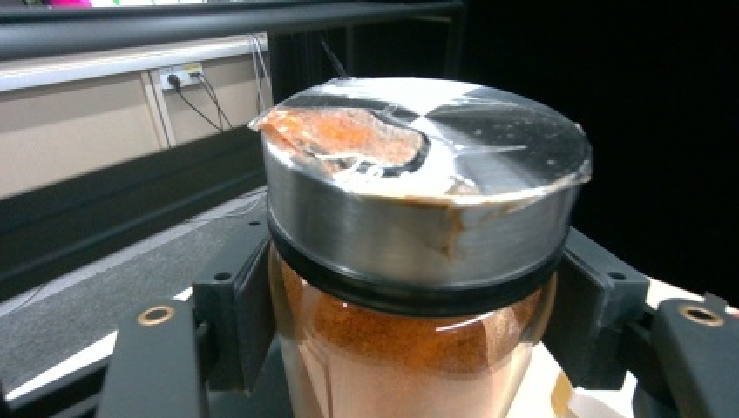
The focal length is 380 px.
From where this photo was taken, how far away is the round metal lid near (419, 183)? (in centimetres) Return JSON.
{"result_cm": 5.1}

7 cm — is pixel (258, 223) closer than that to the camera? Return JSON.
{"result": false}

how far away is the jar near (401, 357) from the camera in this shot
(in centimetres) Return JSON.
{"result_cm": 6.2}

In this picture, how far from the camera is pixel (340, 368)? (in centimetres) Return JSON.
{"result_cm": 6.8}

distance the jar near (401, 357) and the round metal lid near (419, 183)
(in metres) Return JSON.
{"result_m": 0.030}

